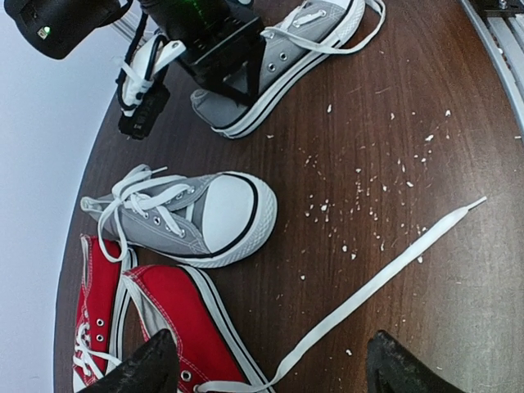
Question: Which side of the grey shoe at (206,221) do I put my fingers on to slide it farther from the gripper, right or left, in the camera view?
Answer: right

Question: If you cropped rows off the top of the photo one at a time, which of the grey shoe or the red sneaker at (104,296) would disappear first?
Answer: the grey shoe

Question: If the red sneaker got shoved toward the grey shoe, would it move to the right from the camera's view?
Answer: yes

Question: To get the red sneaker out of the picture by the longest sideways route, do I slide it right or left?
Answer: right

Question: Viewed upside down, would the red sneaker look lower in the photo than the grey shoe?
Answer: no

